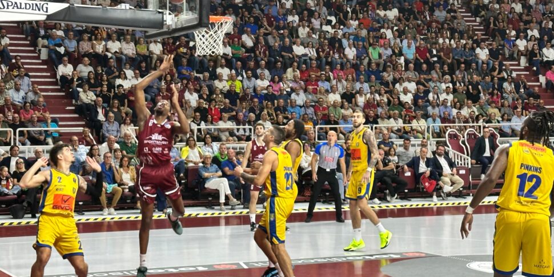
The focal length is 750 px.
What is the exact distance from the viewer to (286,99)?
69.1 feet

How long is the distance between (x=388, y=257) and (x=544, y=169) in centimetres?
435

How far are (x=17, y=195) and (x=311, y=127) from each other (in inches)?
279

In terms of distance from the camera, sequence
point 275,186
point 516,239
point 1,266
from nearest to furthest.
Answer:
point 516,239, point 275,186, point 1,266

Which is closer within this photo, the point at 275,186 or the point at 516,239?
the point at 516,239

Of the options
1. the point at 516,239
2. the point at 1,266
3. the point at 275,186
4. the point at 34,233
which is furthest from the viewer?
the point at 34,233

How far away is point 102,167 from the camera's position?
15.4m

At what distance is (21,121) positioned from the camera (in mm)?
16875

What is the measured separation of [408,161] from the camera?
18.1m

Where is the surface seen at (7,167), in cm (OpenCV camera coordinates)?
(-538, 57, 1503)

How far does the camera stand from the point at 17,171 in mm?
14750

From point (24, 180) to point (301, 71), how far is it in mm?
15649

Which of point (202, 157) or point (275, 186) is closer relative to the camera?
point (275, 186)

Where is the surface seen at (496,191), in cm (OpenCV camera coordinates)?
(546, 131, 1880)

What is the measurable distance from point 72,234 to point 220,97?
492 inches

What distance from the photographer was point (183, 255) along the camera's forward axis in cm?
1055

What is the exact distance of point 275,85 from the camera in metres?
21.5

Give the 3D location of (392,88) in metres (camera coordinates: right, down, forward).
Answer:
(3.50, -1.51, 22.92)

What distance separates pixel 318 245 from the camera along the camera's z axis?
11492mm

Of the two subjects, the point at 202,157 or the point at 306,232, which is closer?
the point at 306,232

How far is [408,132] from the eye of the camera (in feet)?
68.6

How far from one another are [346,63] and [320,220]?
32.0ft

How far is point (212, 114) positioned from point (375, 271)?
10.5 m
